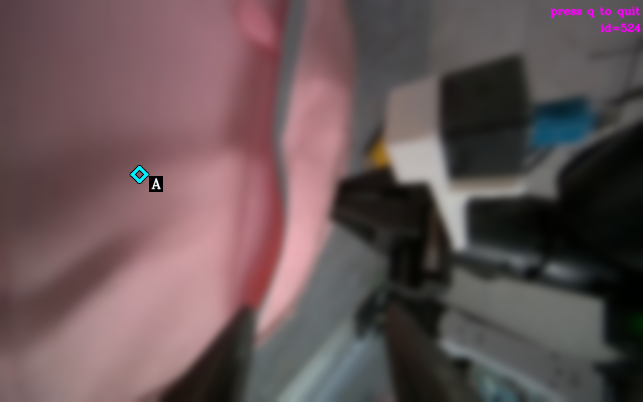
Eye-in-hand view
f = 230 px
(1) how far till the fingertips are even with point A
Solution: Approximately 0.023 meters.
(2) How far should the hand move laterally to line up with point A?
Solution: Left by 0.072 meters.
